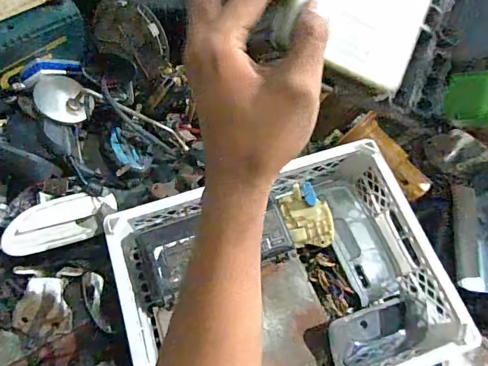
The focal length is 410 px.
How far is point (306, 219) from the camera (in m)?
0.67
